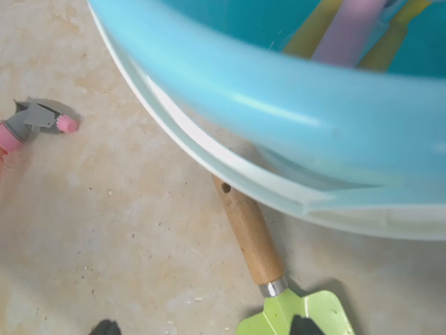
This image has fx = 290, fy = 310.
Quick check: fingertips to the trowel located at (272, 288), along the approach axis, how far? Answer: 73 millimetres
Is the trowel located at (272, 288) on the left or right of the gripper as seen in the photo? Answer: right
